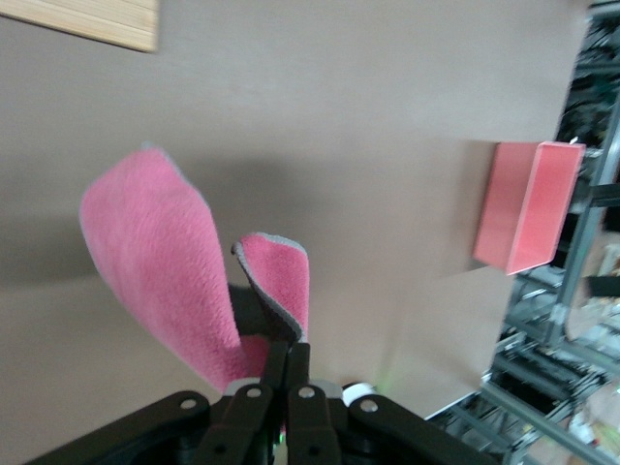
Operator: Give me the depth of the surface at 236,232.
(A) 108 centimeters
(B) 209 centimeters
(C) 56 centimeters
Robot: (C) 56 centimeters
Operator: Give me the depth of the surface at 490,118.
(A) 292 centimeters
(B) 195 centimeters
(C) 130 centimeters
(D) 87 centimeters
Robot: (D) 87 centimeters
Operator: Give me the depth of the surface at 126,102.
(A) 74 centimeters
(B) 25 centimeters
(C) 43 centimeters
Robot: (C) 43 centimeters
Operator: Give me the depth of the surface at 542,198.
(A) 298 centimeters
(B) 89 centimeters
(C) 163 centimeters
(D) 546 centimeters
Robot: (B) 89 centimeters
Operator: Give me the depth of the surface at 214,281.
(A) 16 centimeters
(B) 28 centimeters
Robot: (A) 16 centimeters
